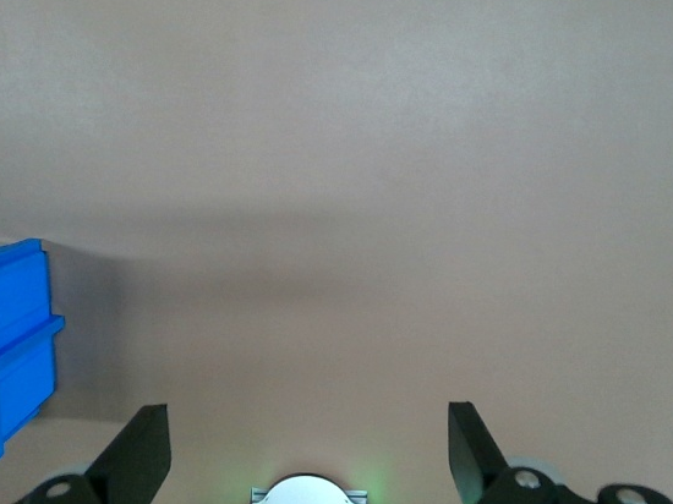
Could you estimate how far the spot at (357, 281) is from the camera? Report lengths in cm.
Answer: 67.4 cm or so.
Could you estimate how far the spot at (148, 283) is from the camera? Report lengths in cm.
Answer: 68.9 cm or so.
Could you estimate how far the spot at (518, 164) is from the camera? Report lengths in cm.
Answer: 62.4 cm or so.
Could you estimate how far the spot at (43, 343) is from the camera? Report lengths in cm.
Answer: 68.4 cm or so.
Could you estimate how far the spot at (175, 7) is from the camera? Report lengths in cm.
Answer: 59.5 cm or so.
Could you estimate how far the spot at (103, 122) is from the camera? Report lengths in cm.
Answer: 63.5 cm or so.
